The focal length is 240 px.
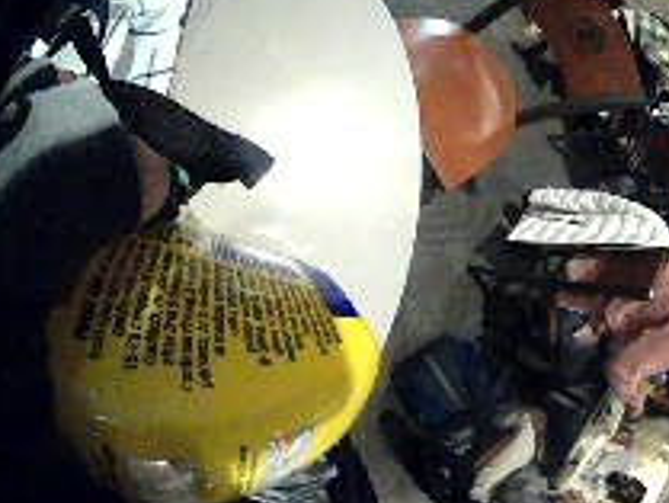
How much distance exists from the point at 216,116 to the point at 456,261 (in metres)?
1.092

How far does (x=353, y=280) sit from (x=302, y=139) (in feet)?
0.366

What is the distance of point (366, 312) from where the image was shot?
19.2 centimetres

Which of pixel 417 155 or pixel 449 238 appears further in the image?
pixel 449 238

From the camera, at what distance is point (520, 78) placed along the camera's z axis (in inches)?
38.01

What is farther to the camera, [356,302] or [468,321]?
[468,321]

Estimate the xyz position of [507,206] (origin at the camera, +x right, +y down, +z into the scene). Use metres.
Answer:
(0.885, -0.258, 1.045)

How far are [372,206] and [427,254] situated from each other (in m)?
0.885

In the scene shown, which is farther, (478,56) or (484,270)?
(484,270)

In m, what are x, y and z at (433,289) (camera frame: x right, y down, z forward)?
(0.443, 0.173, 1.019)

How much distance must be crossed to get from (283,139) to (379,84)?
0.089m

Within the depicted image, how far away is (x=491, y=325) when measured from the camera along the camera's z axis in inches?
41.83

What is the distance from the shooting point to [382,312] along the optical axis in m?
0.194

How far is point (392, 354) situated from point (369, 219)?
0.985 m

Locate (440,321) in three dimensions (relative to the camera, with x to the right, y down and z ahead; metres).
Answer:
(0.496, 0.341, 1.051)

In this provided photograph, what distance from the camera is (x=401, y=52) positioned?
6.74 inches

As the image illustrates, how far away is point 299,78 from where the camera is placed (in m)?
0.163

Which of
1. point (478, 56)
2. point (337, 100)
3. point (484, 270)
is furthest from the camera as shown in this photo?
point (484, 270)

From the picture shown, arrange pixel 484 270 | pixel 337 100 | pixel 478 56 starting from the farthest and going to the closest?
pixel 484 270 > pixel 478 56 > pixel 337 100

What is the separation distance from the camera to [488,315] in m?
1.094

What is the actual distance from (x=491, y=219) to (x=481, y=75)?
777 mm

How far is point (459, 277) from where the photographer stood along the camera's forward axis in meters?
1.044

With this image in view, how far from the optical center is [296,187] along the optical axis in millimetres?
174
